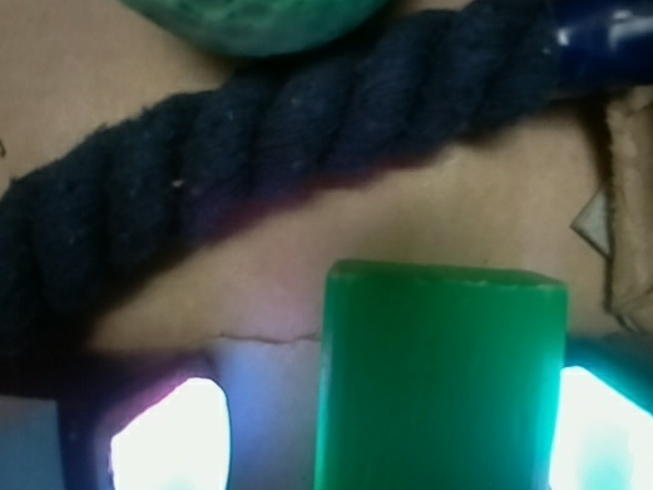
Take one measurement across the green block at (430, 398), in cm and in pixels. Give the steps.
True span ≈ 3.0 cm
Opposite edges: (320, 391), (557, 406)
Apparent span = √((557 − 320)² + (406 − 391)²) = 237 px
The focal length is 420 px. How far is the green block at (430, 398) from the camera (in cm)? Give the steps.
Distance from the camera = focal length × true span / apparent span = 420 × 3.0 / 237 = 5.3 cm
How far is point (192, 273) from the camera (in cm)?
5.7
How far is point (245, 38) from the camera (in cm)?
4.2
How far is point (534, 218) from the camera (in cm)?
6.0
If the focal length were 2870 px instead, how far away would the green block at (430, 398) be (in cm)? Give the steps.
Distance from the camera = focal length × true span / apparent span = 2870 × 3.0 / 237 = 36.3 cm
